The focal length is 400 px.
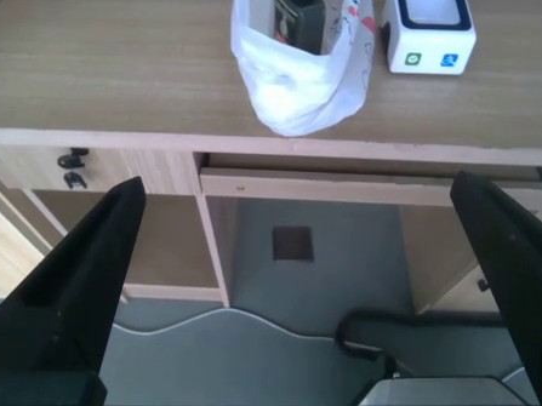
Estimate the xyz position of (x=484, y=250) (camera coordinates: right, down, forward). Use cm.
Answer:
(6.0, 1.3, 11.4)

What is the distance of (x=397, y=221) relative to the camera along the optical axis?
1.159 m

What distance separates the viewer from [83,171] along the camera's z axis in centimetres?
48.5

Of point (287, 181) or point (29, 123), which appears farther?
point (287, 181)

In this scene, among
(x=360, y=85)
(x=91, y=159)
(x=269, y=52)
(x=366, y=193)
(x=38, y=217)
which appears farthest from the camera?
(x=38, y=217)

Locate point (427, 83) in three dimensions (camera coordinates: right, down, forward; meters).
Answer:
(0.189, -0.146, 0.491)

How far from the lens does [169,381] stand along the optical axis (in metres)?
0.895

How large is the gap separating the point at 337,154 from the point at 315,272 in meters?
0.659

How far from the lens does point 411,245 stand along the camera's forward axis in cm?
105.1

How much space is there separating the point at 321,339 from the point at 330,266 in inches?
7.77

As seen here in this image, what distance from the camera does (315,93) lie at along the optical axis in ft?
1.174

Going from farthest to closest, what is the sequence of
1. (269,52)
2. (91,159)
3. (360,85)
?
(91,159) > (360,85) > (269,52)

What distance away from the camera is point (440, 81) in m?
0.494

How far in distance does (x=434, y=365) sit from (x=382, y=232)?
36.3cm

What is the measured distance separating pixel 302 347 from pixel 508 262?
913 millimetres

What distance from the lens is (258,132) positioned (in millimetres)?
431

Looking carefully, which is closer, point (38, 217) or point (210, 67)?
point (210, 67)

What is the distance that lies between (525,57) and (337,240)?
2.214 feet

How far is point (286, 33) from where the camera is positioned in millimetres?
444

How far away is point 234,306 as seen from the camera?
100.0 cm

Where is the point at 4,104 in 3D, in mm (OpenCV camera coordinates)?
(-302, -111, 438)

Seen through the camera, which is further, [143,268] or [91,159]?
[143,268]

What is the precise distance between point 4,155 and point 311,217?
0.818 metres
